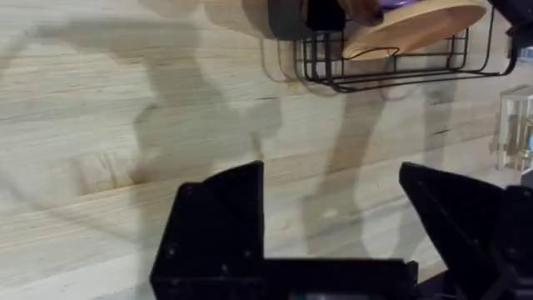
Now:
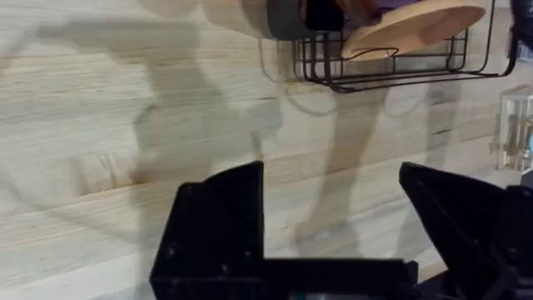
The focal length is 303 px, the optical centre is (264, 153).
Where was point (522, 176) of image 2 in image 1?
[522, 176]
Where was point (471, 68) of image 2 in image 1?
[472, 68]
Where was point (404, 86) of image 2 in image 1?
[404, 85]
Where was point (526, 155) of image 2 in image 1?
[526, 155]
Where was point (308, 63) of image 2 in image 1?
[309, 63]
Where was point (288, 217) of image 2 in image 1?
[288, 217]
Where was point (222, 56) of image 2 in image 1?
[223, 56]
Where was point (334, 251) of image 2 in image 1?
[334, 251]
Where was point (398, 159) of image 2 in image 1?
[398, 159]
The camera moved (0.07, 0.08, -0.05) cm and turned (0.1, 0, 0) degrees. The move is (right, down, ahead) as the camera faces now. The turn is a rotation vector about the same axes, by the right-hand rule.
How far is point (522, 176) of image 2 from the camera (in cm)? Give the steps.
Match in image 1: (522, 176)
Lens distortion: small
Corrected for the turn = (522, 176) rotated by (-0.1, 0, 0) degrees = (522, 177)
Shift in y = 177 - 176 = 1 px, too small to triangulate
Estimated depth ~ 84.3 cm
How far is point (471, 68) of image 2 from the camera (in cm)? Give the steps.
Match in image 1: (472, 68)
Lens distortion: small
Corrected for the turn = (472, 68) rotated by (-0.1, 0, 0) degrees = (472, 69)
Shift in x = 472 - 471 = 1 px, too small to triangulate
Estimated depth ~ 65.5 cm
